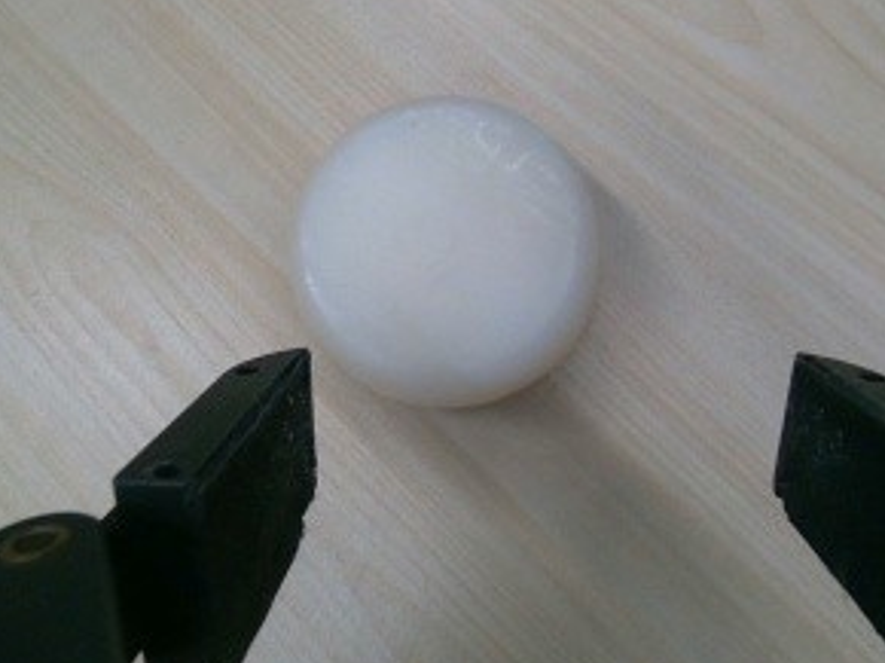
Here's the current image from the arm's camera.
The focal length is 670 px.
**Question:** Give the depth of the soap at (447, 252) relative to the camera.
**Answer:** 13.3 cm

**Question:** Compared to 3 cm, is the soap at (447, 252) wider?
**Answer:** yes

